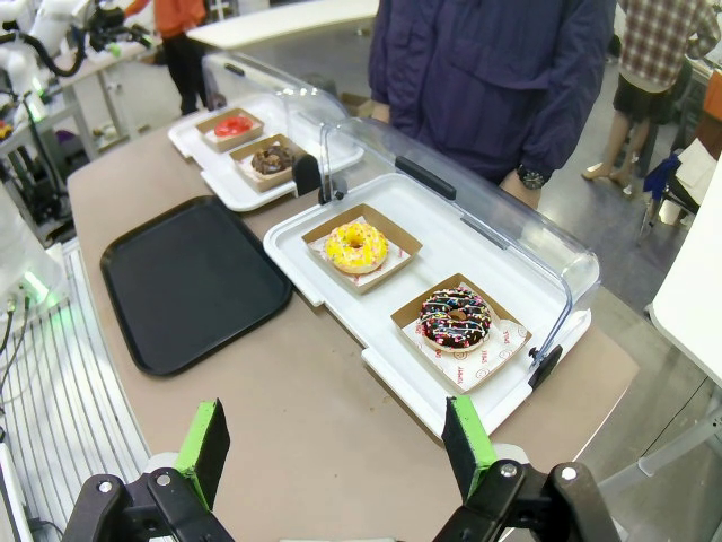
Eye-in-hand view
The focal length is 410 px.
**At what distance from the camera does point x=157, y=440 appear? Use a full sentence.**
From where the picture was taken, point x=157, y=440 is about 0.440 m away.

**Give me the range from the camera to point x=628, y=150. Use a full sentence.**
From the look of it, point x=628, y=150 is 2.065 m from the camera.

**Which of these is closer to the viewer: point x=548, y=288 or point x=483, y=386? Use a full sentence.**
Comparing point x=548, y=288 with point x=483, y=386, the nearer to the camera is point x=483, y=386.

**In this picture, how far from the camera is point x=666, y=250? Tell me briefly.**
From the lens, point x=666, y=250 is about 1.862 m away.

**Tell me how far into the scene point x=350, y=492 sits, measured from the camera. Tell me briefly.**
Along the camera's viewing axis, point x=350, y=492 is 0.406 m out.

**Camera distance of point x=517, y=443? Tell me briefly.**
The camera depth at point x=517, y=443 is 0.434 m.

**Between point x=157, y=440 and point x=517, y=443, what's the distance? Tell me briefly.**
The Euclidean distance from point x=157, y=440 to point x=517, y=443 measures 0.442 m.

